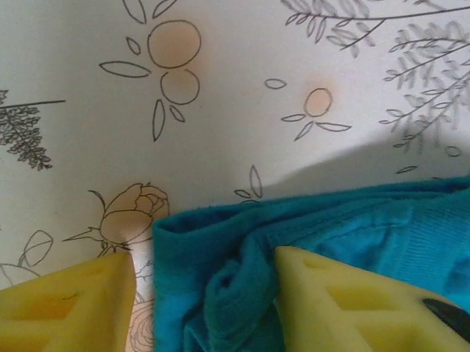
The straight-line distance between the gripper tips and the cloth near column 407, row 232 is 0.06 metres.
